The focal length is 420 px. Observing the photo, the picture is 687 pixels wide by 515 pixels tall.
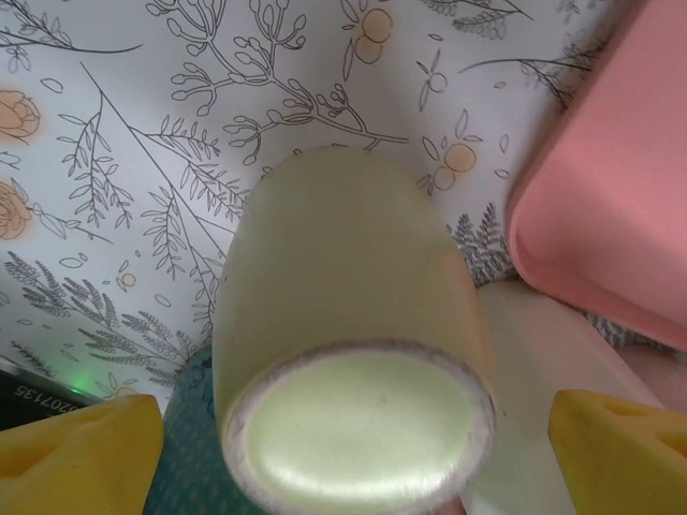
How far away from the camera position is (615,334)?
8.33 inches

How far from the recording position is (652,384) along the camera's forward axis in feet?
0.639

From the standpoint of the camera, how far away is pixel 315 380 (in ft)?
0.253

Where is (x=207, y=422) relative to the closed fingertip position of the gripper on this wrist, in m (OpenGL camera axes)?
(-0.053, -0.026, -0.058)

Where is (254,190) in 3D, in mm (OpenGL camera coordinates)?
(-35, 26, -160)

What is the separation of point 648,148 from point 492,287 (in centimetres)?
8.3

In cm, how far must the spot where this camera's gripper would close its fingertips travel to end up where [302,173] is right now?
7.9

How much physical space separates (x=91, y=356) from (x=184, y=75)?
137 mm

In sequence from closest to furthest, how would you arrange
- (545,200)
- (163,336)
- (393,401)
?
(393,401) < (545,200) < (163,336)

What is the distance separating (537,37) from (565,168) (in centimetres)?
5.1

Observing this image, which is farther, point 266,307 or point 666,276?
point 666,276

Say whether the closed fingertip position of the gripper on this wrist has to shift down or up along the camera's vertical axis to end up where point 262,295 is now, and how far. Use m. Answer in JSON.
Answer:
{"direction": "up", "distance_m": 0.026}

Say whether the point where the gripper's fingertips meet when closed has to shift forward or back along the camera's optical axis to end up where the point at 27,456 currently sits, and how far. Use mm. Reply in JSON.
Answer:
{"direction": "back", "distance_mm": 22}

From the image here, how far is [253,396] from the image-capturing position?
0.253ft

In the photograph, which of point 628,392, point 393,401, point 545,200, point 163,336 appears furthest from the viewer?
point 163,336

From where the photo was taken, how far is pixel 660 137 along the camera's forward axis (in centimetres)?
16.4

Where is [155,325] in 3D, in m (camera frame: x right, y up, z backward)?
(-0.088, -0.031, -0.191)

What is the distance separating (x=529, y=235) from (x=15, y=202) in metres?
0.209

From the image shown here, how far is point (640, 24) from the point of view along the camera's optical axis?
0.477 ft

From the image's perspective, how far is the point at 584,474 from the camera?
0.266ft

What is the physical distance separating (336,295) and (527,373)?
0.310ft

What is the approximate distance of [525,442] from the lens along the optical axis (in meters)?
0.127

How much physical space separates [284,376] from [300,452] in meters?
0.022

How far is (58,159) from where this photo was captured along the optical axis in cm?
15.6

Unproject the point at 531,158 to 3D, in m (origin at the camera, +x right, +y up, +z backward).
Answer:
(0.074, 0.040, -0.167)

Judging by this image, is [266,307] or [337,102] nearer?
[266,307]
